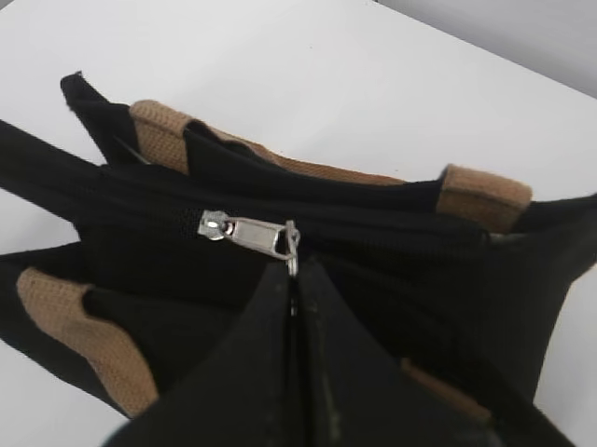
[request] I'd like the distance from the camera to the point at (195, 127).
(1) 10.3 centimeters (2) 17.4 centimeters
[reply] 2
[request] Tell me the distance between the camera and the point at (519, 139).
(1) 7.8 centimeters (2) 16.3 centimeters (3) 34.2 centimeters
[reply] 3
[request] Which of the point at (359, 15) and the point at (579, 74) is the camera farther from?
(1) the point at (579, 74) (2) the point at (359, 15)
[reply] 2
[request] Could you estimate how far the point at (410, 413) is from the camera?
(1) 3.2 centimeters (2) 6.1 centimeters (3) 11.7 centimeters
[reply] 2
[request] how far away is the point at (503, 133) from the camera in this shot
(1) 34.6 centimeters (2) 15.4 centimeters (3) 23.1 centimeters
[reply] 1
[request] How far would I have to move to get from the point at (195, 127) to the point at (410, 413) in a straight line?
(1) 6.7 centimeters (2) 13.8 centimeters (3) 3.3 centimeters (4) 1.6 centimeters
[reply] 2
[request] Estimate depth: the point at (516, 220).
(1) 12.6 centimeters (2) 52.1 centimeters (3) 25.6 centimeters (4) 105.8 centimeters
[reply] 1
